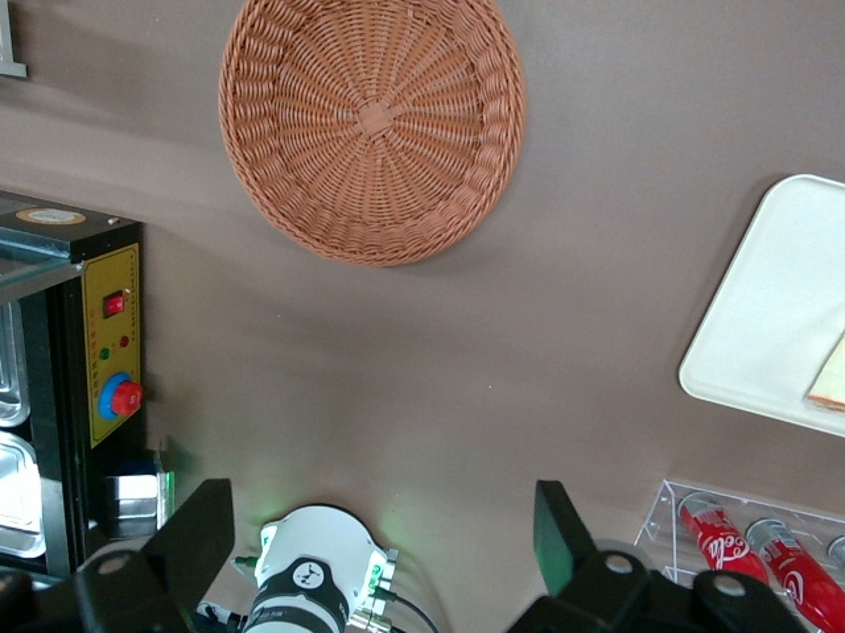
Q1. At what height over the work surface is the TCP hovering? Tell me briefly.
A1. I'd estimate 43.7 centimeters.

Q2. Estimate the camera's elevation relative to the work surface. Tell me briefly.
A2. The camera is at 56.8 centimeters.

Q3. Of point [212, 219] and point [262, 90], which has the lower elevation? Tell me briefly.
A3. Point [212, 219] is lower.

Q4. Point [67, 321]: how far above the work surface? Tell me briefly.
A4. It's 13.1 centimeters up.

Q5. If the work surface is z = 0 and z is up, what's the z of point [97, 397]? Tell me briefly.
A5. It's 10.0 centimeters up.

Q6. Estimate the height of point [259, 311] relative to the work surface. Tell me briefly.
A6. Its height is 0.0 centimeters.

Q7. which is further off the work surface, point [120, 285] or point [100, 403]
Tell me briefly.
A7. It's point [100, 403].

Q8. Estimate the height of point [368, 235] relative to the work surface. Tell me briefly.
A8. It's 2.7 centimeters up.

